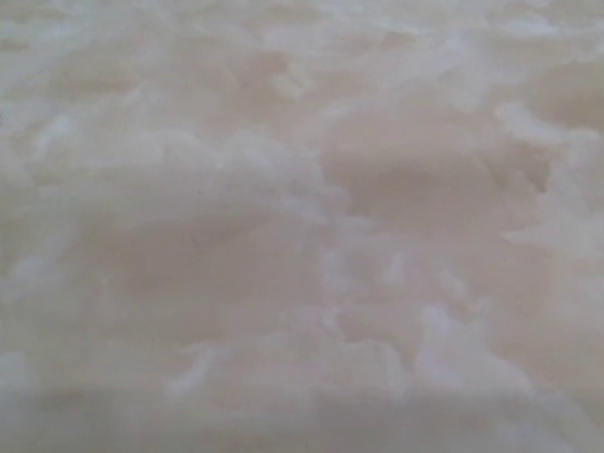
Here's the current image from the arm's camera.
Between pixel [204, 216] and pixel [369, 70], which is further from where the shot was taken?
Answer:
Pixel [369, 70], by depth.
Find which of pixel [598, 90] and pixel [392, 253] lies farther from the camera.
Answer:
Pixel [598, 90] is the farther one.
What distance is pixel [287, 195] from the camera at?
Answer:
Somewhere near 0.21 metres.
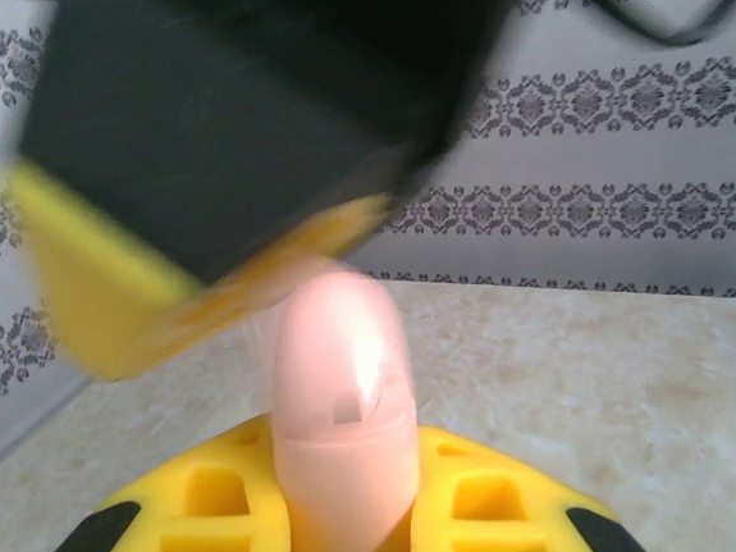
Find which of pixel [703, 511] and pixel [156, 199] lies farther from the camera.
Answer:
Pixel [703, 511] is the farther one.
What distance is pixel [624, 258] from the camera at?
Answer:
Somewhere near 0.64 metres.
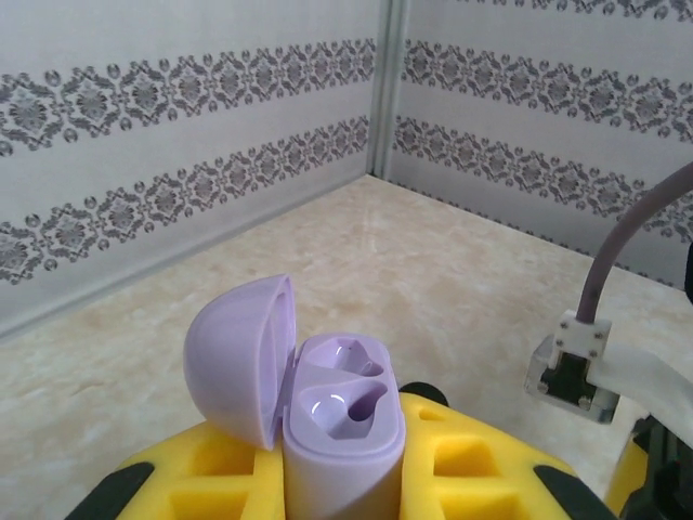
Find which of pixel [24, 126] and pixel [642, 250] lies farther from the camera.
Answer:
Pixel [642, 250] is the farther one.
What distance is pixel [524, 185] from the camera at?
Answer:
Somewhere near 0.72 metres.
